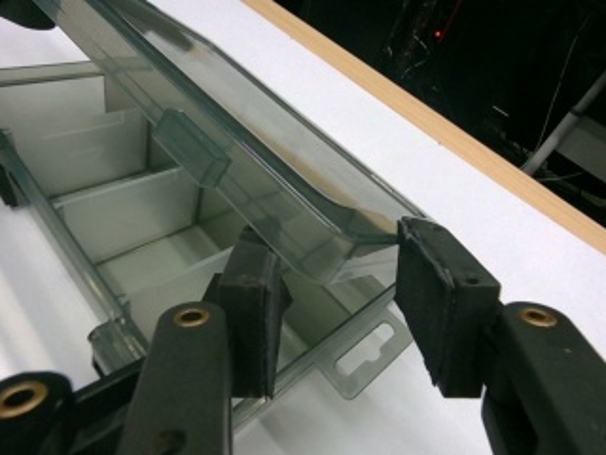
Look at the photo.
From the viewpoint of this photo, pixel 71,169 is 8 inches away.
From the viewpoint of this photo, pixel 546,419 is 2 inches away.
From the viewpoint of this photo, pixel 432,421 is 7 inches away.
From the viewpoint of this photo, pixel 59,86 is 8 inches away.
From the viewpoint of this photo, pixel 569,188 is 69 inches away.
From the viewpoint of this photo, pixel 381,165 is 12 inches away.
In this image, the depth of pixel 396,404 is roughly 7 inches.
